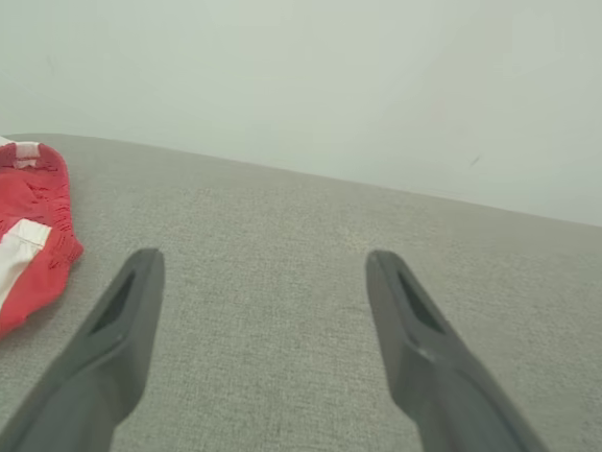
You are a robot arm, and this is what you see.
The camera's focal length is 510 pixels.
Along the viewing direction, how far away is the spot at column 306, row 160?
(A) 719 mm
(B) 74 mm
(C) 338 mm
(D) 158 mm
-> (A) 719 mm
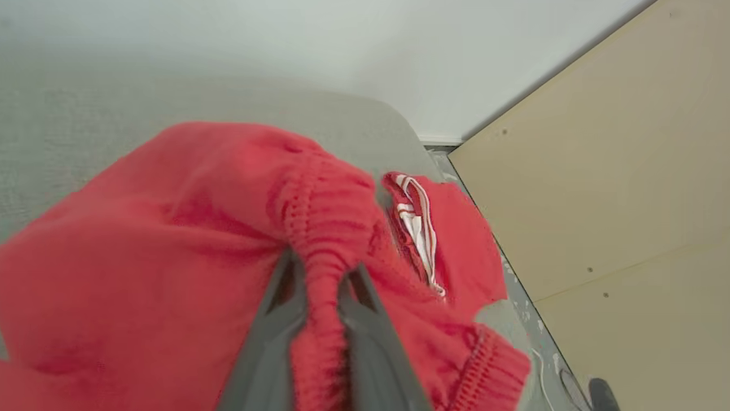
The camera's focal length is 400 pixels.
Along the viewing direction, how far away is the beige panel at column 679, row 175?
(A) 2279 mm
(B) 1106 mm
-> (B) 1106 mm
